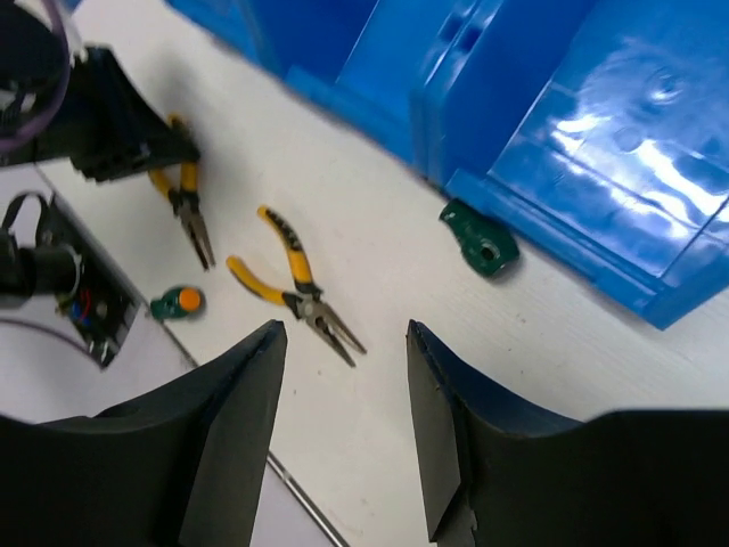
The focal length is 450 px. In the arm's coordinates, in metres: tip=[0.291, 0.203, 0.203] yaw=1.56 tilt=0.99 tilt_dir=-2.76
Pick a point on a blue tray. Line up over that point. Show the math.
Blue tray: pixel (571, 116)
Going straight down, the gripper lands at: (490, 303)
Error right in the picture: about 0.052 m
Error up in the picture: about 0.122 m
Picture right, in the arm's axes = (cos(yaw), sin(yaw)) = (cos(1.56), sin(1.56)) = (0.011, 1.000)
Picture up, in the arm's axes = (-sin(yaw), cos(yaw)) = (-1.000, 0.011)
Move = error right * picture right + error up * picture up = 0.052 * (0.011, 1.000) + 0.122 * (-1.000, 0.011) = (-0.121, 0.053) m
Goal = tip + move = (0.291, 0.203) + (-0.121, 0.053) = (0.170, 0.256) m
Distance to move = sqrt((-0.121)^2 + 0.053^2) = 0.132 m
Lined up before the move (within 0.02 m)? 0.132 >= 0.02, so no
